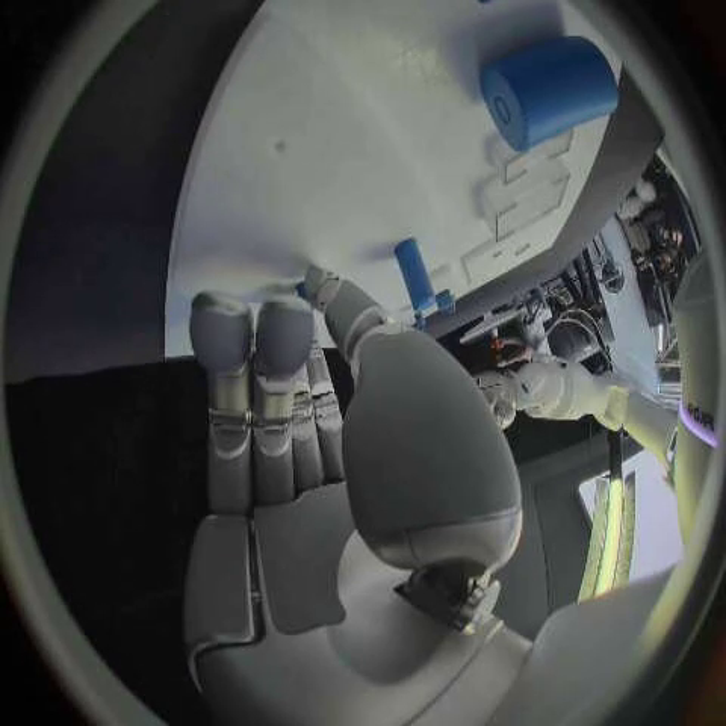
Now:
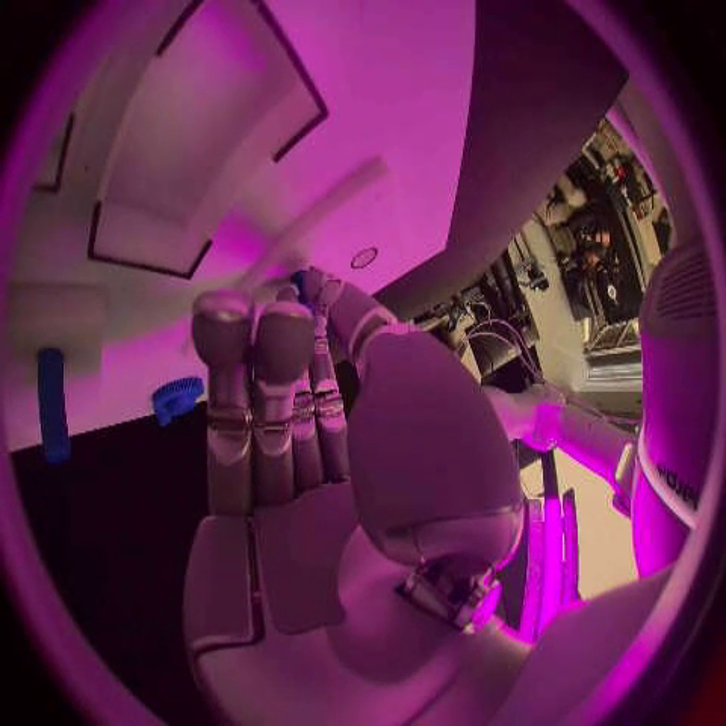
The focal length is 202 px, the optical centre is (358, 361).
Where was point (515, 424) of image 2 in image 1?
[591, 402]
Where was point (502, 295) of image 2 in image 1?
[582, 288]
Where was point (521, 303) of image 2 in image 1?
[598, 296]
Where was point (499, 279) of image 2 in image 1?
[580, 272]
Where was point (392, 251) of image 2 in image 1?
[530, 247]
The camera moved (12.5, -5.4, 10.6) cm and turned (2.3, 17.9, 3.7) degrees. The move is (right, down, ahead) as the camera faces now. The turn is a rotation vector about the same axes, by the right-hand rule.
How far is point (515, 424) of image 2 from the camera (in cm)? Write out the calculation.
Same point in image 1: (591, 402)
Lens distortion: too large to triangulate
Depth ~ 34.6 cm
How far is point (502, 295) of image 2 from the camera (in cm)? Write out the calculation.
Same point in image 1: (582, 288)
Lens distortion: too large to triangulate
Depth ~ 49.8 cm
